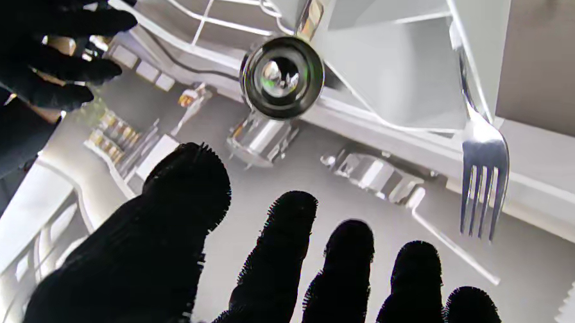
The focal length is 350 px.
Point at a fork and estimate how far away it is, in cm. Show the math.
Location: (484, 142)
Endpoints: (463, 144), (506, 144)
Size in pixels = 506 - 463 = 43 px
Physical size ≈ 2.0 cm
Distance from the camera = focal length · physical size / size in pixels = 350 · 2.0 / 43 = 16.3 cm
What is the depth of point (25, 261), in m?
0.802
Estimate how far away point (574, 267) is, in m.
0.306
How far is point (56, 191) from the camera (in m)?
0.910
